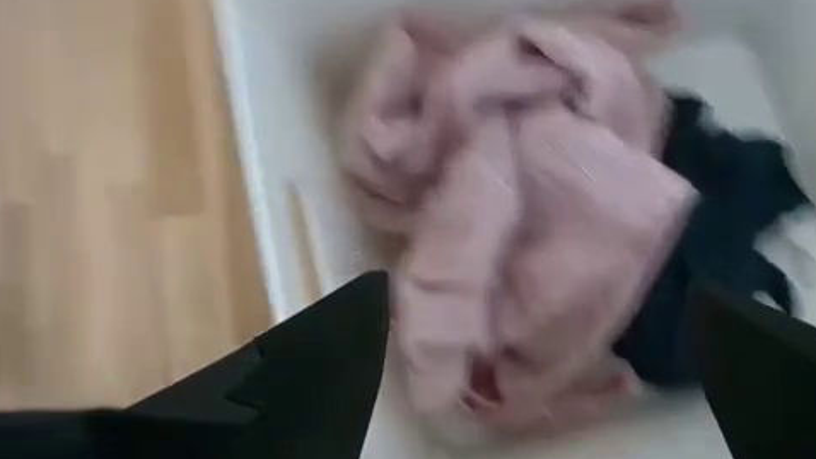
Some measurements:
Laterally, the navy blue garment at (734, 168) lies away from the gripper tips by sixteen centimetres right.
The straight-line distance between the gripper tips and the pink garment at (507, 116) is eighteen centimetres.
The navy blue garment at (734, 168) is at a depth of thirty-seven centimetres.
